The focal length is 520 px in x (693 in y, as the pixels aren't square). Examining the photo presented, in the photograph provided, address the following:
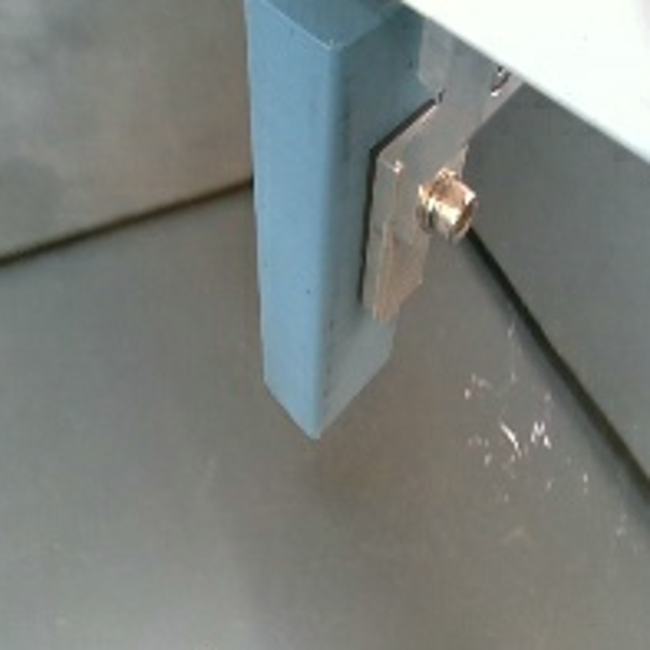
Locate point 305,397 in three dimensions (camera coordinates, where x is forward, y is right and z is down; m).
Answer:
(0.163, -0.006, 0.017)

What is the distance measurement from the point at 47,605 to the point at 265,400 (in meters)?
0.111

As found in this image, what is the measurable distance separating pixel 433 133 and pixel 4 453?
0.215 meters

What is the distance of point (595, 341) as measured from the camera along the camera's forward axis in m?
0.252

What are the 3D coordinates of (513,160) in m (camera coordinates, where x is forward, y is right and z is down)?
(0.298, 0.107, -0.070)

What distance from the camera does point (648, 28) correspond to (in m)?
0.066

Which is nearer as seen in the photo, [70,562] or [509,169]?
[70,562]

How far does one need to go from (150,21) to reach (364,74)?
232 millimetres

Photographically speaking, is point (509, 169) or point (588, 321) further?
point (509, 169)

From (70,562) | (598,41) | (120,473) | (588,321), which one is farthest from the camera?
(588,321)

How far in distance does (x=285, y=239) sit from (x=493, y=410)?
158mm

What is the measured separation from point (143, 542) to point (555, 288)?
0.219 meters

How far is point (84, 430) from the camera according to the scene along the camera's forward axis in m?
0.235

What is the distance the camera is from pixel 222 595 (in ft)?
0.661

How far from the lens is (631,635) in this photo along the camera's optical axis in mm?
203

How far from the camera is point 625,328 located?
0.245m

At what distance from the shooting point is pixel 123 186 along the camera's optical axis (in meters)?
0.296

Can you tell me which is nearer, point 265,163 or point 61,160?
point 265,163

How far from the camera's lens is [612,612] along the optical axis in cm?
20.7

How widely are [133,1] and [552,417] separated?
279 mm

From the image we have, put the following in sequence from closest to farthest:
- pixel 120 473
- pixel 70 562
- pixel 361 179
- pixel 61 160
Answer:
pixel 361 179 → pixel 70 562 → pixel 120 473 → pixel 61 160

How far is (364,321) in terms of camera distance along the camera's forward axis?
6.17 inches

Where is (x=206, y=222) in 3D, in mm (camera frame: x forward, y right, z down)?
(310, -71, -46)
